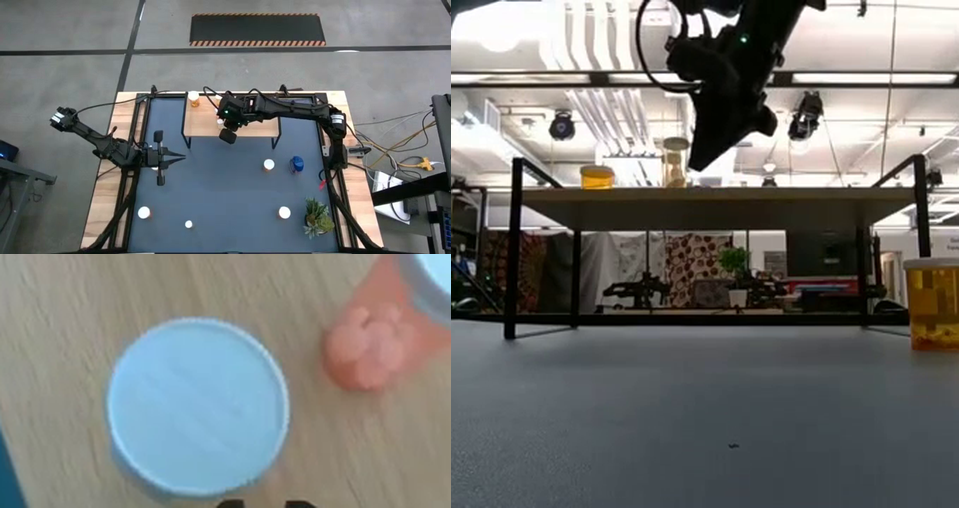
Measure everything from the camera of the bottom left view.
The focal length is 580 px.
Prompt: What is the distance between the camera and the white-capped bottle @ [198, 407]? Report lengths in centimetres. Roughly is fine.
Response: Estimated at 8 centimetres.

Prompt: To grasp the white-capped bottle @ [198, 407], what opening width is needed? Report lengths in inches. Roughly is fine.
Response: My estimate is 1 inch.

